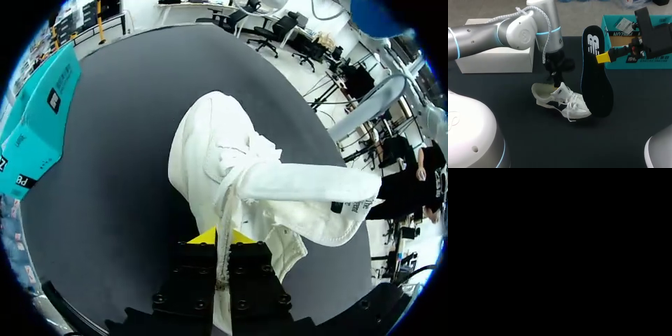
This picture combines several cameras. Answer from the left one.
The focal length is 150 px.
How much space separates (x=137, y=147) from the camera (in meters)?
0.227

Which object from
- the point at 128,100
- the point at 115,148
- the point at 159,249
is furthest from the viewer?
the point at 128,100

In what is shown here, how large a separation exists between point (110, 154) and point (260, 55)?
606mm

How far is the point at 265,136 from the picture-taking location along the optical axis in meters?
0.295

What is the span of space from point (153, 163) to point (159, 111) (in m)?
0.114

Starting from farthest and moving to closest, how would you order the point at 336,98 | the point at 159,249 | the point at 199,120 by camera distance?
the point at 336,98 → the point at 159,249 → the point at 199,120

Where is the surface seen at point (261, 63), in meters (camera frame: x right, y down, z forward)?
(0.140, -0.390, 0.414)

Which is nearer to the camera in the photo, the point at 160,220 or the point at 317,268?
the point at 160,220

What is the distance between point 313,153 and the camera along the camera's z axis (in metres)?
0.318

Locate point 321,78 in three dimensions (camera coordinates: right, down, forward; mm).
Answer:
(2370, -2254, 2425)

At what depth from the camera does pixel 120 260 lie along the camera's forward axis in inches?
6.31

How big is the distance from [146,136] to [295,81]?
2551 millimetres

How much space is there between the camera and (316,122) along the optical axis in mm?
368

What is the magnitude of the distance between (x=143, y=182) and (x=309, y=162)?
0.345 meters

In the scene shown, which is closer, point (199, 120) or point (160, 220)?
point (199, 120)

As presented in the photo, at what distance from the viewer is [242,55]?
1.338ft

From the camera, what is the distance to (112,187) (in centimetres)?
19.5

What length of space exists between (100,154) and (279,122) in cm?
38.9

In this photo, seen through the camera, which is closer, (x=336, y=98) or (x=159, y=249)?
(x=159, y=249)

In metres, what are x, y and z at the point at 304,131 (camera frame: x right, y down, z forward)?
(0.216, -0.104, 0.335)

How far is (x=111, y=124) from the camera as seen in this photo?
0.742 feet

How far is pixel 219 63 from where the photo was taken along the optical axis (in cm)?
35.5

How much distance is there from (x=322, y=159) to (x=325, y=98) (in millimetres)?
1168
